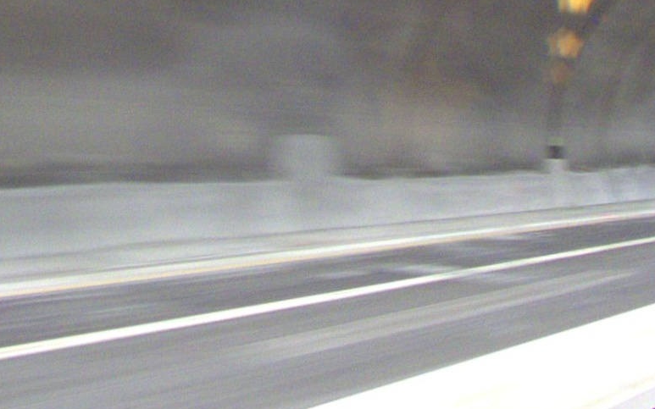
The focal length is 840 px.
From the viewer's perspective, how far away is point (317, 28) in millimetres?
14353

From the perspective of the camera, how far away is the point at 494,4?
18073 millimetres

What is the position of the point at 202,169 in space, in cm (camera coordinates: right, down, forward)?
(-189, -50, 1275)

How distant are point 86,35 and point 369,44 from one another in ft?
20.5

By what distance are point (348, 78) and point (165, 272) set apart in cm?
663

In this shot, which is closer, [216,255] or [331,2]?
[216,255]

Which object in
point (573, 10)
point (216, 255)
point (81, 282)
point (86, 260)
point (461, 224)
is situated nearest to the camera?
point (81, 282)

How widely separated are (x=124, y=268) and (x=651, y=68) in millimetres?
20412

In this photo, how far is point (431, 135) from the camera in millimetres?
17922

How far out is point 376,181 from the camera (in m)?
16.3

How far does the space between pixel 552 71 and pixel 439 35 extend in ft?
17.5

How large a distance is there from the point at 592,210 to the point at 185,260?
1331 centimetres

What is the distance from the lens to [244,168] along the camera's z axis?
1349 cm

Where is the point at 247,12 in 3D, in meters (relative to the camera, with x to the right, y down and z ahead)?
(-1.24, -2.88, 12.97)

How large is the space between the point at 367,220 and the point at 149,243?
5.20 m

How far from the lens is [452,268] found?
444 inches

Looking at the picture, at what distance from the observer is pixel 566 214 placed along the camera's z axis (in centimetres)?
1994

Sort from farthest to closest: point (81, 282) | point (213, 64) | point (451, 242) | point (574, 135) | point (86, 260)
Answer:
point (574, 135)
point (451, 242)
point (213, 64)
point (86, 260)
point (81, 282)

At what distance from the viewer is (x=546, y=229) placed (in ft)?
56.2

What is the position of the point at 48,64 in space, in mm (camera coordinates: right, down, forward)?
(-3594, -1743, 10443)

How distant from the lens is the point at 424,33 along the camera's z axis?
16859 millimetres

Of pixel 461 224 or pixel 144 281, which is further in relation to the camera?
pixel 461 224

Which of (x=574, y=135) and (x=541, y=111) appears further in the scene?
(x=574, y=135)
